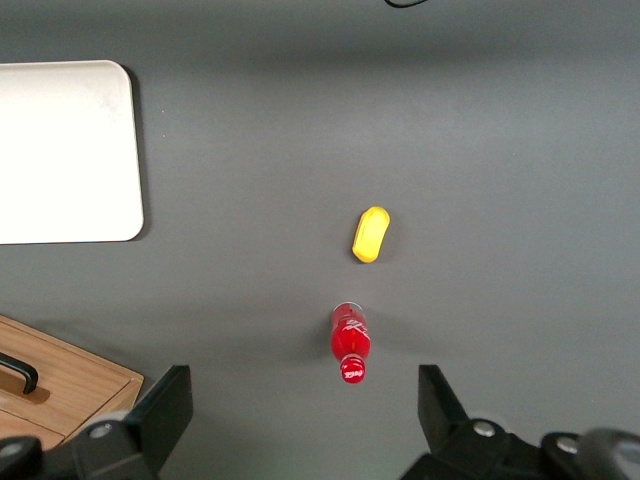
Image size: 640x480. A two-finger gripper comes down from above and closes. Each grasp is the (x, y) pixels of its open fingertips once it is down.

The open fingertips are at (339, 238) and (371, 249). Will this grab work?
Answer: No

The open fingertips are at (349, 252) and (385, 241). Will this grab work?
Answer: Yes

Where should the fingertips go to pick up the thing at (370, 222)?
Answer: [[350, 226], [386, 238]]

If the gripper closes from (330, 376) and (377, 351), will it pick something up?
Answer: Yes

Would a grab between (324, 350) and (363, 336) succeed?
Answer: No

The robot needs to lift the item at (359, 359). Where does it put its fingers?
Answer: [[331, 363], [372, 358]]

